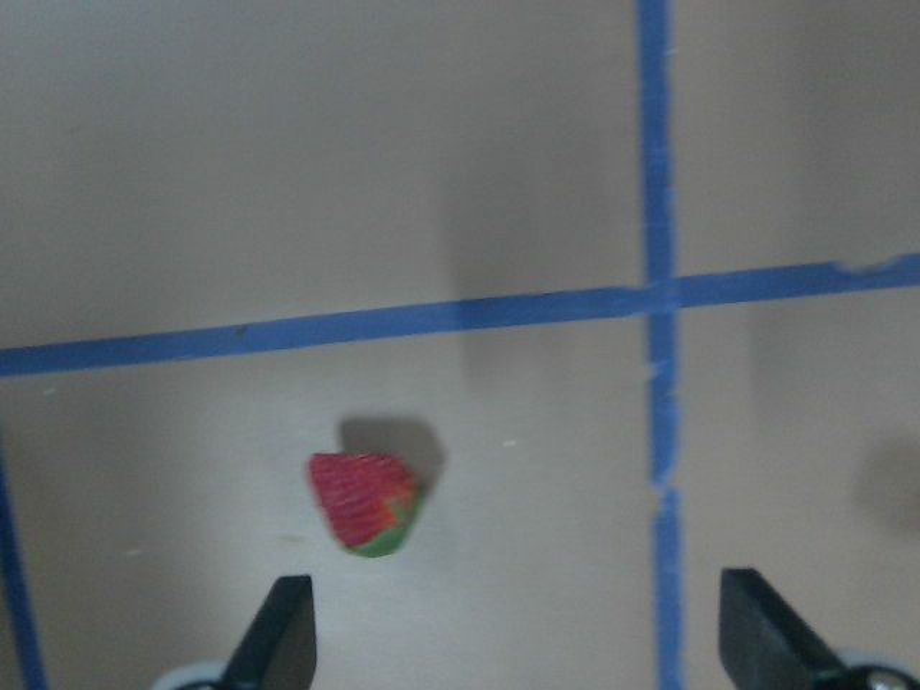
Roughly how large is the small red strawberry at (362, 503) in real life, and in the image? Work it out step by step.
True size ≈ 3.2 cm
Edges: (361, 553), (364, 454)
Apparent size = √((364 - 361)² + (553 - 454)²) = 99 px
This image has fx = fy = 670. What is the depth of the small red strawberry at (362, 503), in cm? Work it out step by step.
Distance from the camera = focal length × true size / apparent size = 670 × 3.2 / 99 = 21.7 cm
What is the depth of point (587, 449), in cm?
21.9
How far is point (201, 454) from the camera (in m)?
0.23
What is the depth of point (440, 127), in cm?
20.6
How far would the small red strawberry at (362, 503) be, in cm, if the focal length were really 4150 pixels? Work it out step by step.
Distance from the camera = focal length × true size / apparent size = 4150 × 3.2 / 99 = 134.1 cm
